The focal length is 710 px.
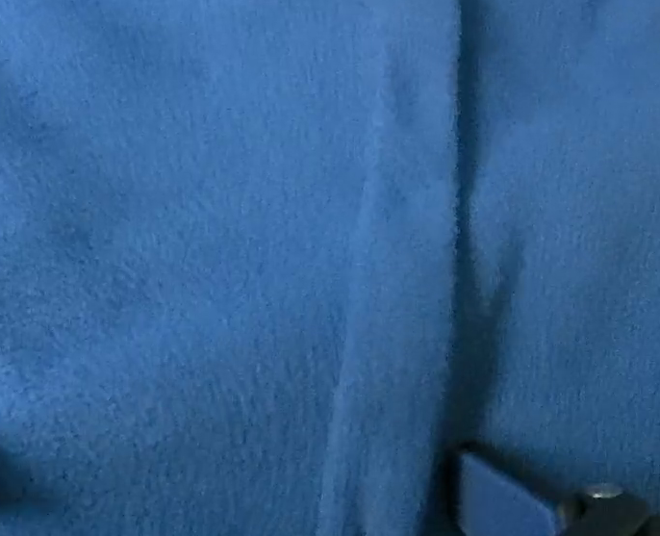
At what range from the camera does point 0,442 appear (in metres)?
0.136

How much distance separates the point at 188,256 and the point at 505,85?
0.326 ft

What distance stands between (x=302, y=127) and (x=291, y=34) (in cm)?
3.0

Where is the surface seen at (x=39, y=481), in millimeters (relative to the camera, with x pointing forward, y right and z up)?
(135, -59, -45)

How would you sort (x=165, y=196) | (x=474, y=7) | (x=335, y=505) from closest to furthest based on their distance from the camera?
(x=335, y=505)
(x=165, y=196)
(x=474, y=7)

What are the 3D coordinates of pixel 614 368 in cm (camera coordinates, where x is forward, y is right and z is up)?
(16.3, 7.0, -2.4)

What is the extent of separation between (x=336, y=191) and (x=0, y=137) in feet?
0.281

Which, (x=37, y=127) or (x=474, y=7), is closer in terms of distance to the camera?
(x=37, y=127)

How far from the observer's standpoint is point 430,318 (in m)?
0.159

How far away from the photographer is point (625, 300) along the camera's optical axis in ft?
0.559

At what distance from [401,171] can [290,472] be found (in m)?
0.077

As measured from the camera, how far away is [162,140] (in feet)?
0.562

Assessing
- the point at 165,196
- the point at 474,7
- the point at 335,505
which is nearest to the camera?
the point at 335,505

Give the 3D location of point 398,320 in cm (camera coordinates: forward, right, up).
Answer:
(15.8, 1.5, -1.2)

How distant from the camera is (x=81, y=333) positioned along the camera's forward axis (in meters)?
0.148

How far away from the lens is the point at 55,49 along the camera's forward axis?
17.6 centimetres

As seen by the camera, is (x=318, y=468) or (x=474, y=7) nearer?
(x=318, y=468)

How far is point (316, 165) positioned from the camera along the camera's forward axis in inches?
6.86

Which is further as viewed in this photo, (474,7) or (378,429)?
(474,7)

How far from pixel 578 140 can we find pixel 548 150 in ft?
0.035

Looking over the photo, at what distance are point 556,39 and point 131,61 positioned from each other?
123mm

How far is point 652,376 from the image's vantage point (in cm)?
16.3

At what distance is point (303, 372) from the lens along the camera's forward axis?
152 millimetres
